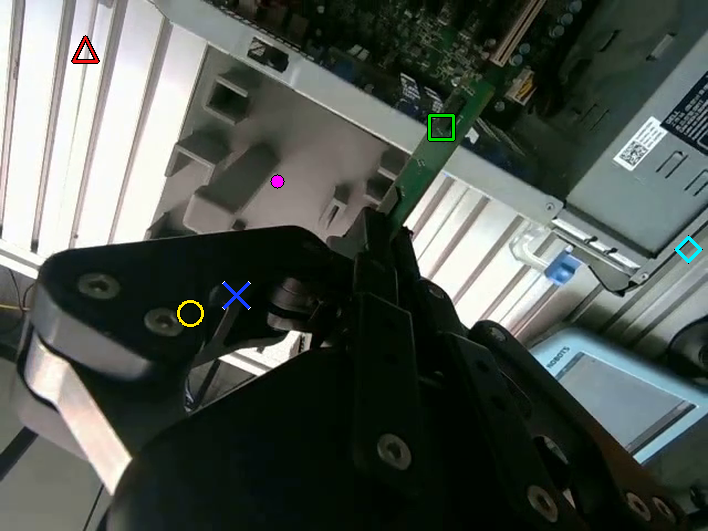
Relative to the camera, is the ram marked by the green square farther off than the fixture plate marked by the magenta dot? nope
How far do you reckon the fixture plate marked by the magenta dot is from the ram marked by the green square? around 284 mm
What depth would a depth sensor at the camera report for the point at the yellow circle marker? around 79 mm
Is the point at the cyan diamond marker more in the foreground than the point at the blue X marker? nope
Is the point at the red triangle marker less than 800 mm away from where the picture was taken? yep
